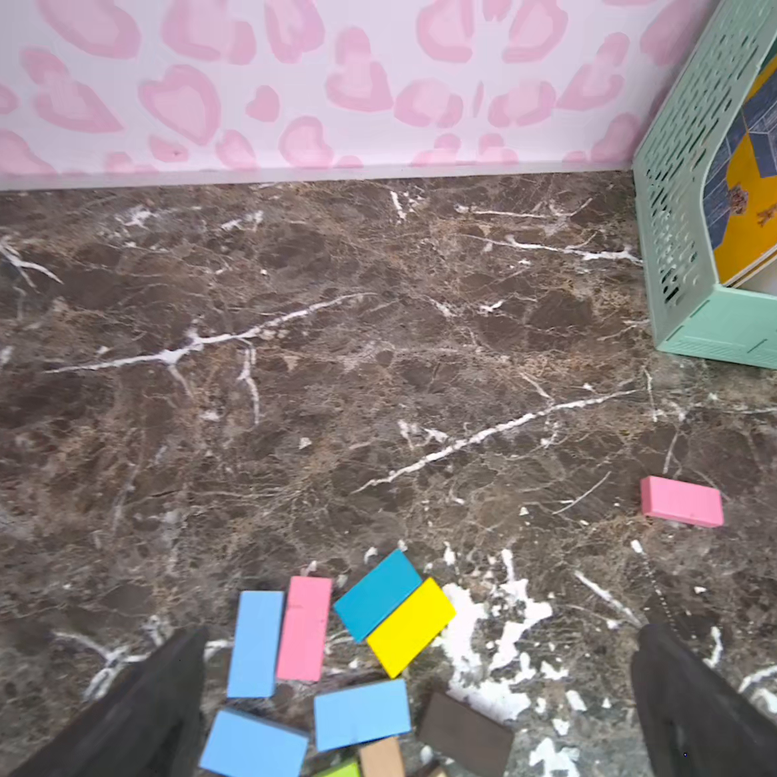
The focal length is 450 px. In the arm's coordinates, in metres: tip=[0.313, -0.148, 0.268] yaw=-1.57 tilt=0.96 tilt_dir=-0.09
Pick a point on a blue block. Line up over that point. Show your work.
Blue block: pixel (360, 714)
Where the gripper would land: (375, 652)
Error right in the image ≈ -0.007 m
Error up in the image ≈ -0.034 m
Image right, in the arm's axes = (cos(yaw), sin(yaw)) = (cos(-1.57), sin(-1.57)) = (0.001, -1.000)
Image up, in the arm's axes = (-sin(yaw), cos(yaw)) = (1.000, 0.001)
Move = error right * image right + error up * image up = -0.007 * (0.001, -1.000) + (-0.034) * (1.000, 0.001) = (-0.034, 0.007) m
Target = tip + move = (0.313, -0.148) + (-0.034, 0.007) = (0.279, -0.141) m
Length of the move = sqrt((-0.034)^2 + 0.007^2) = 0.035 m
Lined up to begin with (within 0.02 m)? 0.035 >= 0.02, so no
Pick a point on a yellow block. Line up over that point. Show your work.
Yellow block: pixel (404, 634)
Where the gripper would land: (375, 652)
Error right in the image ≈ 0.020 m
Error up in the image ≈ 0.010 m
Image right, in the arm's axes = (cos(yaw), sin(yaw)) = (cos(-1.57), sin(-1.57)) = (0.001, -1.000)
Image up, in the arm's axes = (-sin(yaw), cos(yaw)) = (1.000, 0.001)
Move = error right * image right + error up * image up = 0.020 * (0.001, -1.000) + 0.010 * (1.000, 0.001) = (0.010, -0.020) m
Target = tip + move = (0.313, -0.148) + (0.010, -0.020) = (0.323, -0.168) m
Length of the move = sqrt(0.010^2 + (-0.020)^2) = 0.022 m
Lined up to begin with (within 0.02 m)? 0.022 >= 0.02, so no
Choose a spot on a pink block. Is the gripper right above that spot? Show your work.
Pink block: pixel (676, 501)
Where the gripper would land: (375, 652)
Error right in the image ≈ 0.244 m
Error up in the image ≈ 0.103 m
Image right, in the arm's axes = (cos(yaw), sin(yaw)) = (cos(-1.57), sin(-1.57)) = (0.001, -1.000)
Image up, in the arm's axes = (-sin(yaw), cos(yaw)) = (1.000, 0.001)
Move = error right * image right + error up * image up = 0.244 * (0.001, -1.000) + 0.103 * (1.000, 0.001) = (0.103, -0.244) m
Target = tip + move = (0.313, -0.148) + (0.103, -0.244) = (0.416, -0.392) m
Length of the move = sqrt(0.103^2 + (-0.244)^2) = 0.265 m
Lined up (within 0.02 m)? 0.265 >= 0.02, so no
